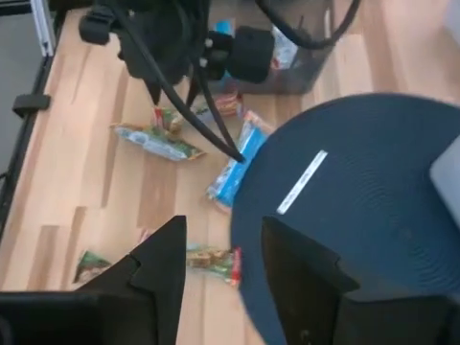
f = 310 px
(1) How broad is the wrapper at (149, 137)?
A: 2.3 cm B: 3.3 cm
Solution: B
